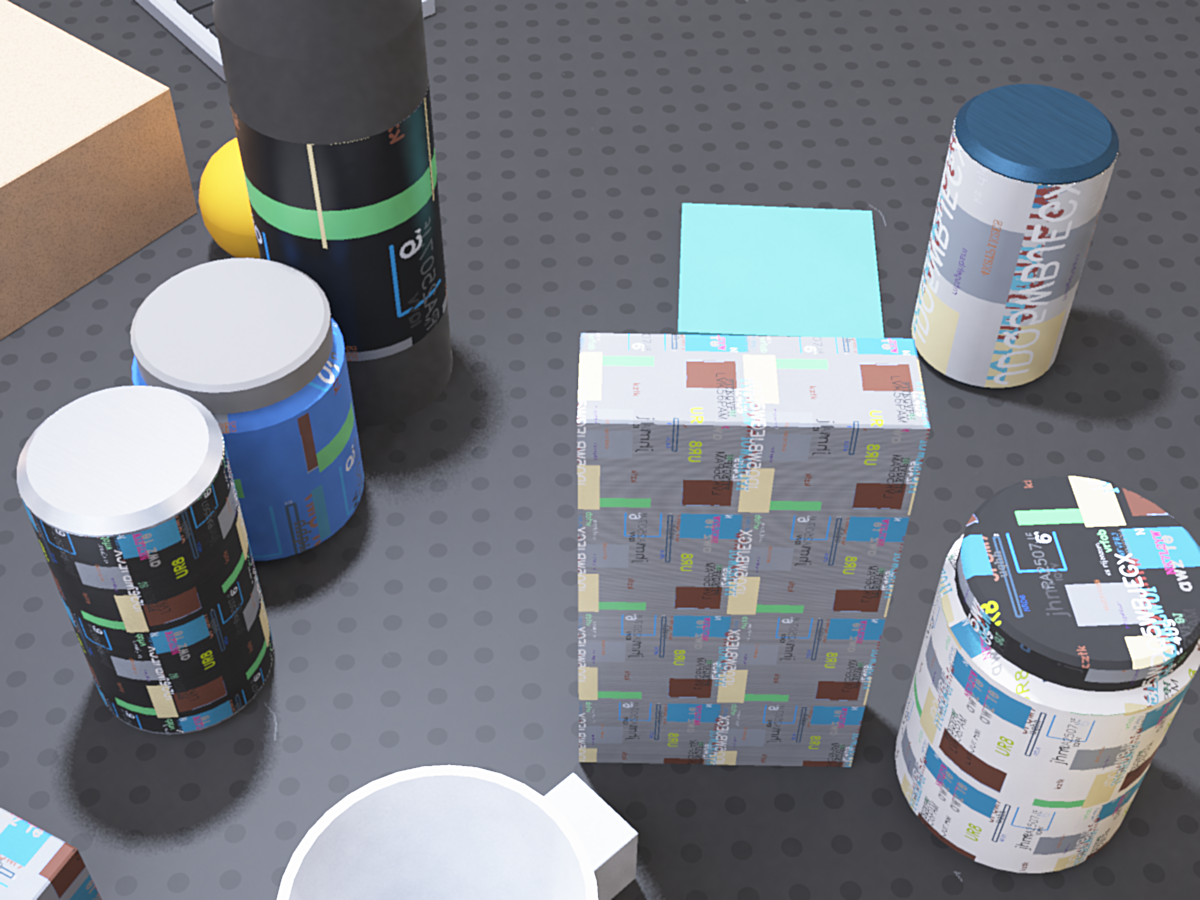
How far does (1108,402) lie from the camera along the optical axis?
69.8 cm

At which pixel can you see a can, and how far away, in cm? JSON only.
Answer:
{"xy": [1011, 233], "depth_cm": 63.4}

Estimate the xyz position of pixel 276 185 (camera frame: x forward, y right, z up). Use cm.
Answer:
(59.4, -12.3, 10.0)

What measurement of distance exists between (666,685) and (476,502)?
0.507 ft

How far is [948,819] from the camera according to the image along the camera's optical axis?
53.3cm

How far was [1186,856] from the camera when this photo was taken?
21.51 inches

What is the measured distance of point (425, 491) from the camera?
0.659m

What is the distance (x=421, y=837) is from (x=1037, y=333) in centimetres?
35.3

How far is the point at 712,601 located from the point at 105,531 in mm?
192

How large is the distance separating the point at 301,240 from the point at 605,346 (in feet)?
0.651

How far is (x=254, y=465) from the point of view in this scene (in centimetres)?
58.5

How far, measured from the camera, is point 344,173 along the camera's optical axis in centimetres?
58.5

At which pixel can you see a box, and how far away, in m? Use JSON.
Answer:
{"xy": [738, 541], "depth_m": 0.476}

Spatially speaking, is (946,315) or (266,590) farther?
(946,315)

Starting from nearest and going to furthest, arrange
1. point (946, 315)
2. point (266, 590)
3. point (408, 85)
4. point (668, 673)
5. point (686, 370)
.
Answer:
1. point (686, 370)
2. point (668, 673)
3. point (408, 85)
4. point (266, 590)
5. point (946, 315)

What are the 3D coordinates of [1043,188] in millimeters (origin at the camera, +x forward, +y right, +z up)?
(616, 175, 103)

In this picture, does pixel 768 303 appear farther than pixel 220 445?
Yes

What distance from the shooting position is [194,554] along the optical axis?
0.512 metres

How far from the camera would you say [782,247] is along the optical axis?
0.761 m
